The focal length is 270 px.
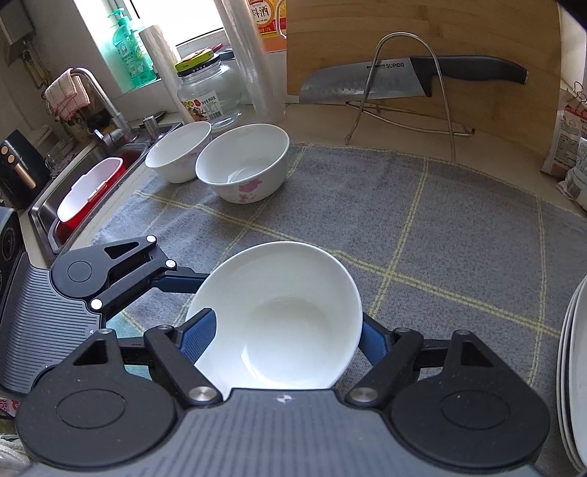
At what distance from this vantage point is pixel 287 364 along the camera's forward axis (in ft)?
0.491

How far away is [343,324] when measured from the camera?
13.2cm

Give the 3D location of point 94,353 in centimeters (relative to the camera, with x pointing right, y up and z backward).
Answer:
(-6.3, -3.5, -7.0)

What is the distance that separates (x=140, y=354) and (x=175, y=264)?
0.106m

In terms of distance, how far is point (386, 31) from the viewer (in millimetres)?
220

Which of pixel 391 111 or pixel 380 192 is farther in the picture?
pixel 391 111

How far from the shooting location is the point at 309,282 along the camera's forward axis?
6.26 inches

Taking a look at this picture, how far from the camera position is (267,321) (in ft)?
0.553

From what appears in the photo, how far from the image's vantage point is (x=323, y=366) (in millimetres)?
134

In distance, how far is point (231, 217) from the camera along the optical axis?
30.4 cm

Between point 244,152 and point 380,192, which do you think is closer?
point 380,192

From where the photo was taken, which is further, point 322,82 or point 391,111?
point 391,111

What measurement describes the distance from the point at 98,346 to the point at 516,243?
0.308 meters

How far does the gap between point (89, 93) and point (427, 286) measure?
2.894 ft

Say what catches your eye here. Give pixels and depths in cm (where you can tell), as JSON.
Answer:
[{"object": "white bowl", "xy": [283, 316], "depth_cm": 16.7}, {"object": "sink", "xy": [91, 184], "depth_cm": 56.6}, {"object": "grey checked cloth", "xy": [441, 227], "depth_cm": 22.3}, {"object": "wire rack", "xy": [403, 92]}]

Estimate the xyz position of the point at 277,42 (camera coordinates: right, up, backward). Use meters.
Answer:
(-0.011, 0.350, -0.362)

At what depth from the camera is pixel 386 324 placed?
18.9cm

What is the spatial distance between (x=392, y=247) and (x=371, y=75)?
19.9 centimetres
